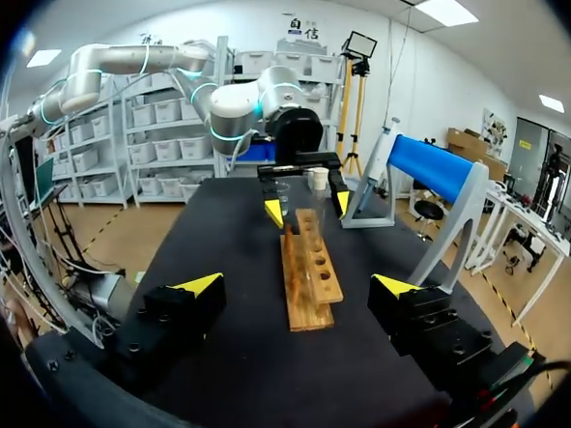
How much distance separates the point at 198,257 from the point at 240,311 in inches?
6.77

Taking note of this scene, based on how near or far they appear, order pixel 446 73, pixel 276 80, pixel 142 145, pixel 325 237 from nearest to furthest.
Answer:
pixel 276 80, pixel 325 237, pixel 142 145, pixel 446 73

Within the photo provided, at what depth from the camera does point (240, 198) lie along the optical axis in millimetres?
679

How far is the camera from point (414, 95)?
2.09 metres

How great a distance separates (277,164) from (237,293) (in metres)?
0.23

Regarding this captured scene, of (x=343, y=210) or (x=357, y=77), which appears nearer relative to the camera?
(x=343, y=210)

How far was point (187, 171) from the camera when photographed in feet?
7.12

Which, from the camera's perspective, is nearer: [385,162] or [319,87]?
[385,162]

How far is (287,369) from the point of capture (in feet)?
0.72

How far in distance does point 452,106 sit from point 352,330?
3727 millimetres

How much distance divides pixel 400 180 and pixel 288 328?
2990 millimetres

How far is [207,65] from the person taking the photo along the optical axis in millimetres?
1568

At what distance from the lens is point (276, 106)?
0.33m

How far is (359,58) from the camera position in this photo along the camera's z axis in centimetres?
136.0

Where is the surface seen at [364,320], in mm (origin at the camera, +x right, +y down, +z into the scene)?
(128, 178, 287)

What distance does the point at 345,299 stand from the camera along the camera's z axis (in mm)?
331

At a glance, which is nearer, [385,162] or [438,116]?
[385,162]

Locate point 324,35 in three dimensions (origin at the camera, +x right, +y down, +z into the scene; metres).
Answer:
(0.421, -2.134, 1.706)

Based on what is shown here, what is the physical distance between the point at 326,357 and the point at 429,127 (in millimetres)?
3337

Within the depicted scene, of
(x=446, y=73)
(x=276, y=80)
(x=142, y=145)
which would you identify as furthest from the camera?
(x=446, y=73)

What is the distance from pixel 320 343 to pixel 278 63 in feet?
6.63

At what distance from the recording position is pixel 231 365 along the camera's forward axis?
22.0 centimetres

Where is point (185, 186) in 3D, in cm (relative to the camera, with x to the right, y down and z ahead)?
(-101.4, -26.1, 186.5)
